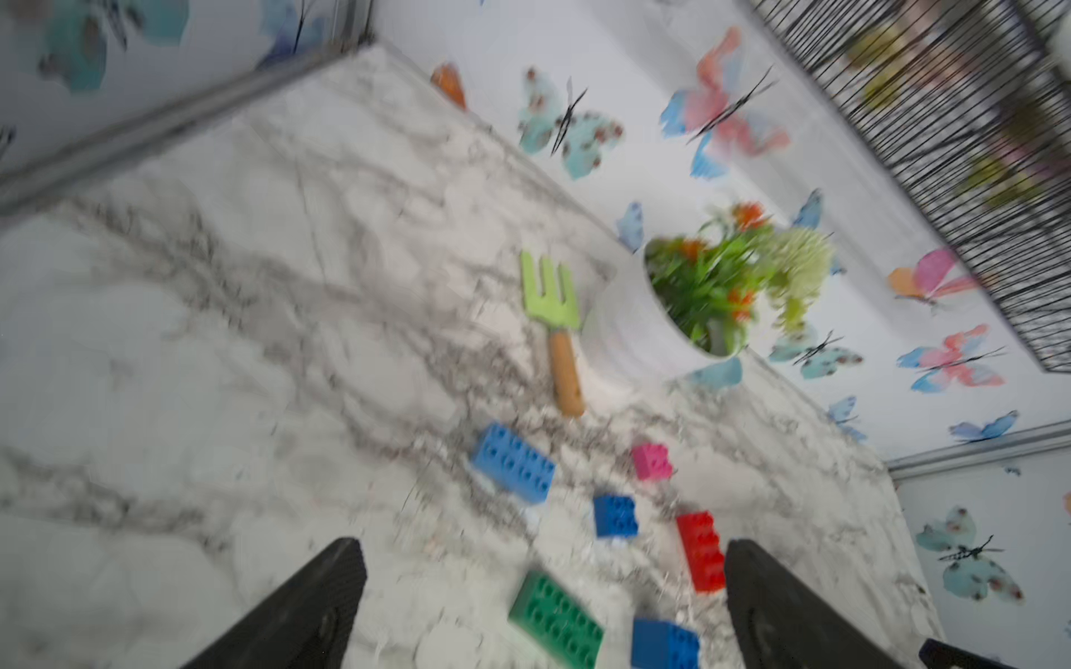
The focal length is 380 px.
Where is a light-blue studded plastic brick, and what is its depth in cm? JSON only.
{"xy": [503, 458], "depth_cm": 29.0}
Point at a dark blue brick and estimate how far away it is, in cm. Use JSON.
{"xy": [615, 509], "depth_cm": 32.3}
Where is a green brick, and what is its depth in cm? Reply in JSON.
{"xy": [544, 611], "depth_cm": 25.5}
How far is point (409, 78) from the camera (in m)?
0.484
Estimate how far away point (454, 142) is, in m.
0.470
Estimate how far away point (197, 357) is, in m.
0.232
